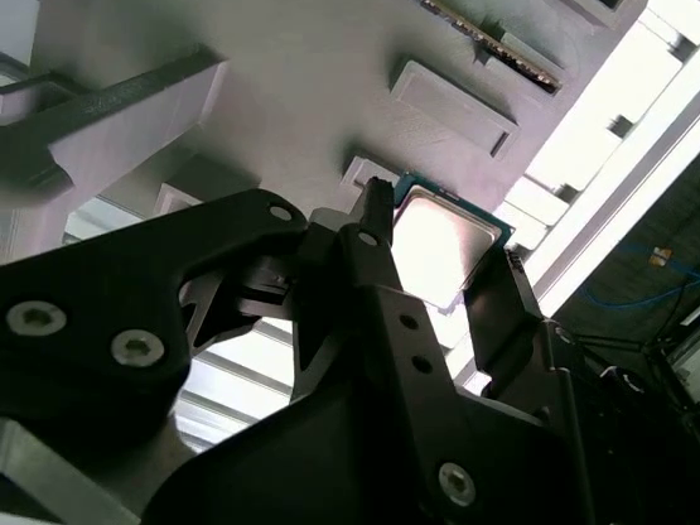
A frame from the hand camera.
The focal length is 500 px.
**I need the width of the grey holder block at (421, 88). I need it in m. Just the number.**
0.016

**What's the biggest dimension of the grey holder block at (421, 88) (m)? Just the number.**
0.057

